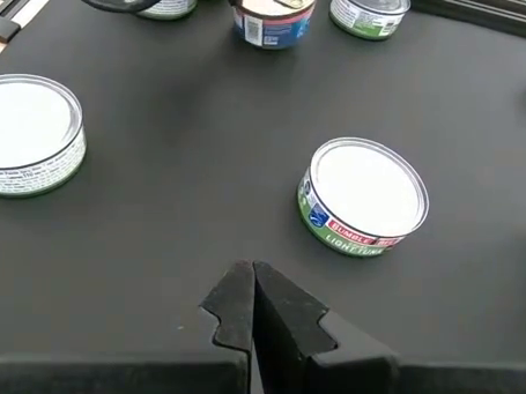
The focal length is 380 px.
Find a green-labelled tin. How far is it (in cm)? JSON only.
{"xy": [370, 17], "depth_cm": 41.2}
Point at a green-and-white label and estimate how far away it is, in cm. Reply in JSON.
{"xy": [13, 183], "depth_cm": 23.0}
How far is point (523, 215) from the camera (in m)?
0.31
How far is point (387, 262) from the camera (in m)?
0.26
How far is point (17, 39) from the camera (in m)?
0.33
